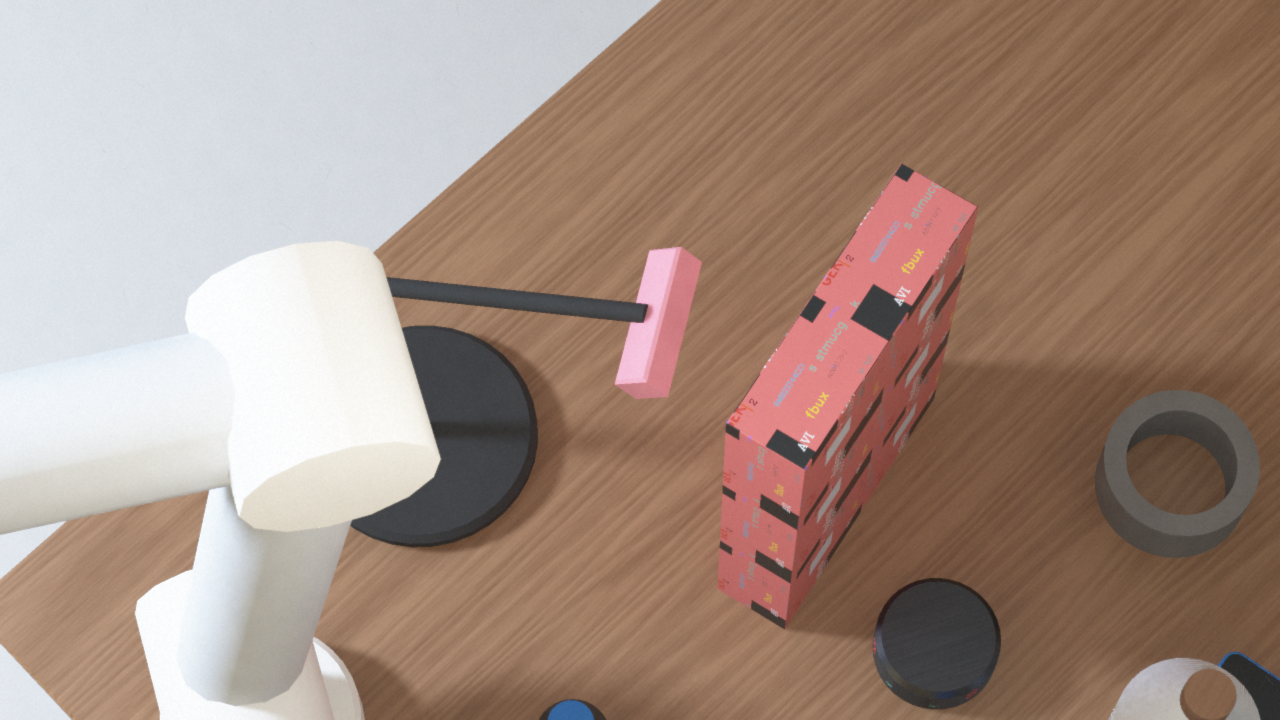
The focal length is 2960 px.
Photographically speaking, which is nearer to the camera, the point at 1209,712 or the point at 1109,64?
the point at 1209,712

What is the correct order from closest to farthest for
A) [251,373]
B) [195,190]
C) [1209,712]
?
1. [251,373]
2. [1209,712]
3. [195,190]

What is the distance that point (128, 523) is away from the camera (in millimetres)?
2062

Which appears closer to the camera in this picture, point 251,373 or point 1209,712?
point 251,373

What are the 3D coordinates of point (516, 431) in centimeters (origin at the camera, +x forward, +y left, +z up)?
(206.6, 8.6, -5.0)

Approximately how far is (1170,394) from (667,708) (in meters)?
0.41

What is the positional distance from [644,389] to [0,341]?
1.45 metres

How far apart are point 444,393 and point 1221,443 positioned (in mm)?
542

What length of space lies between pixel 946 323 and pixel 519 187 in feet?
1.23

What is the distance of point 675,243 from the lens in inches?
84.17

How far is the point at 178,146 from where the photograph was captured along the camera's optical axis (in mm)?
3135

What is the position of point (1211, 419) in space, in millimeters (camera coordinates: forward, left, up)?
(2033, -393, -41)

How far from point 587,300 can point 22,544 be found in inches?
53.03

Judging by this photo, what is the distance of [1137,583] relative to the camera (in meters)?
2.04

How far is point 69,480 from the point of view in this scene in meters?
1.46

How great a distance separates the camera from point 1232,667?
2.01 m

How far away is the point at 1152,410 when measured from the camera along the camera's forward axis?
2035mm

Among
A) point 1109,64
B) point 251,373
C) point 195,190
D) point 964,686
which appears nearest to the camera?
point 251,373

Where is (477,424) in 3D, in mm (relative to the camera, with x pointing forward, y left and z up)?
(2068, 114, -45)

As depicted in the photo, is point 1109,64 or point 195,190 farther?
point 195,190

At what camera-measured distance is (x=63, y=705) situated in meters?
2.02

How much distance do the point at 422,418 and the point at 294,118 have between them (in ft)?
5.67

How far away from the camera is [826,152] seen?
2.16 meters
